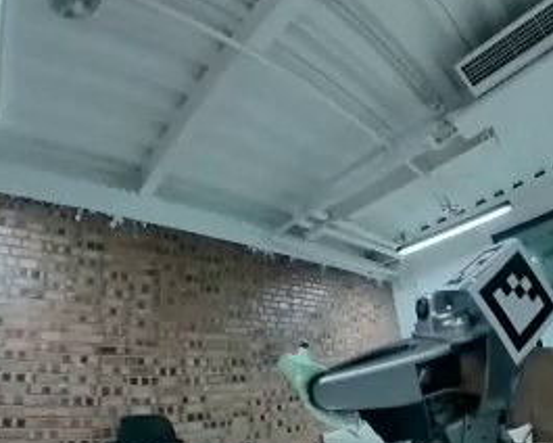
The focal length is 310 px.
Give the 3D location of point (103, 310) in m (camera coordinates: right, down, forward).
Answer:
(-1.411, 0.709, 2.264)

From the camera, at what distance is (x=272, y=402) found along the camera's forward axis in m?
3.04

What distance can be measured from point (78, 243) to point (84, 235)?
106 millimetres

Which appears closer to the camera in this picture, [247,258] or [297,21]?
[297,21]

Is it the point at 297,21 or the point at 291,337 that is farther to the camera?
the point at 291,337

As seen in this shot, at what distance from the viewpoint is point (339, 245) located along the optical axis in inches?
198.36

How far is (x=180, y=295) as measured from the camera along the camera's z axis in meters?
2.86

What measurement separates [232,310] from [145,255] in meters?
1.09

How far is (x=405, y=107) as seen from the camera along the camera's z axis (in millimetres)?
3116

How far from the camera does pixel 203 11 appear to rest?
203.3 centimetres

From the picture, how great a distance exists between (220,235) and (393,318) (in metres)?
3.75

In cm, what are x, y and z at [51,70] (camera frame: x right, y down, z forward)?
(-164.3, -126.0, 199.8)

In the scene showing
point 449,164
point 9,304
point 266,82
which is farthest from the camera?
point 449,164

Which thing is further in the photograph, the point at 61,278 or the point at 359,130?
the point at 359,130

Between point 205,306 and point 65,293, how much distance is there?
1.36 metres

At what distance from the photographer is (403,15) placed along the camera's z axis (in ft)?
7.48

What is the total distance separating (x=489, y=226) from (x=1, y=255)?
21.367ft

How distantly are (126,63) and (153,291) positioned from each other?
194.7 centimetres

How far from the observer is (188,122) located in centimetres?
256.8

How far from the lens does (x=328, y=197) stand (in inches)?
151.94

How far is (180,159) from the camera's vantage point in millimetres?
3133

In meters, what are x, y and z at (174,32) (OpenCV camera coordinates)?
(-0.665, -1.391, 2.107)

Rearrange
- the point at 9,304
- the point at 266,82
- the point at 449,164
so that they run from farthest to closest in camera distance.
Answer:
the point at 449,164
the point at 266,82
the point at 9,304
